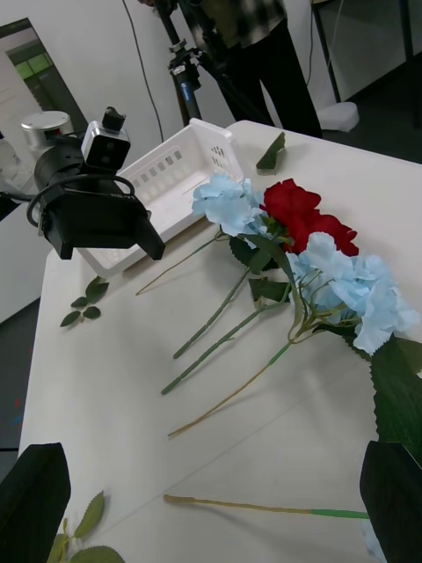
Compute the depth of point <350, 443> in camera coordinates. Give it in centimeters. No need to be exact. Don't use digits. Thirty centimetres.
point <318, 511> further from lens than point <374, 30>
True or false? False.
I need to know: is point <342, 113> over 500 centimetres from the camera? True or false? False.
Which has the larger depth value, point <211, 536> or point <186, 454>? Point <186, 454>.
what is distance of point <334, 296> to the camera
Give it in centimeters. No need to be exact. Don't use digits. Thirty-two centimetres.
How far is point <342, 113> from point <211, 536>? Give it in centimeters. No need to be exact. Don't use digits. Two hundred forty-six centimetres.
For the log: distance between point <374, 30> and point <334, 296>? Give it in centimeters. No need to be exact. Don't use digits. Two hundred sixty-six centimetres.
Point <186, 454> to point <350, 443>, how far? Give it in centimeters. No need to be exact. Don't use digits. Seventeen centimetres.
